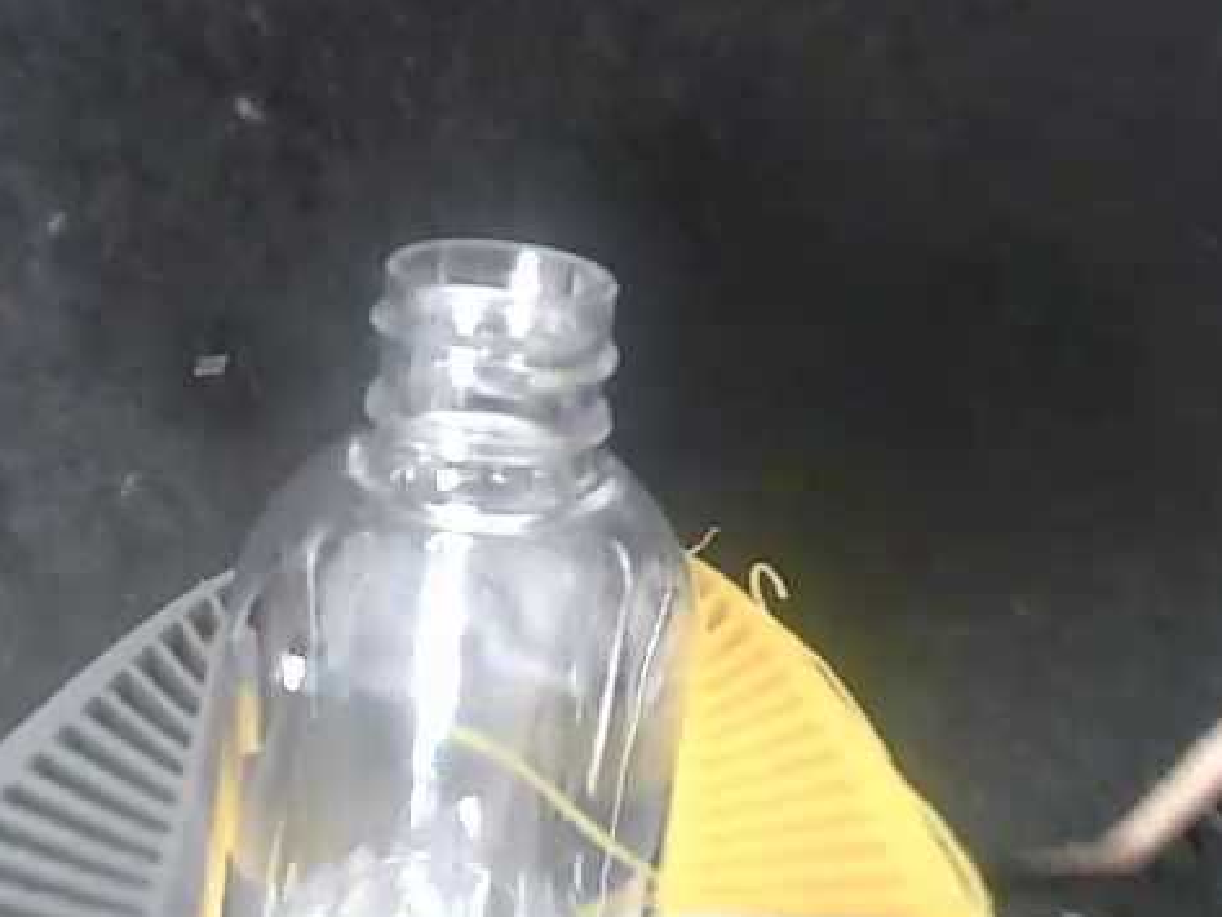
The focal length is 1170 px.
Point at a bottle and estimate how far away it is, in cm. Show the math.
Location: (463, 585)
Opposite edges: (233, 652), (677, 659)
Apparent size = √((677 − 233)² + (659 − 652)²) = 444 px
Actual size ≈ 4.2 cm
Depth = focal length × actual size / apparent size = 1170 × 4.2 / 444 = 11.1 cm
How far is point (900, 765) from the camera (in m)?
0.163
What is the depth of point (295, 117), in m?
0.131
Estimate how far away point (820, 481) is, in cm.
14.6
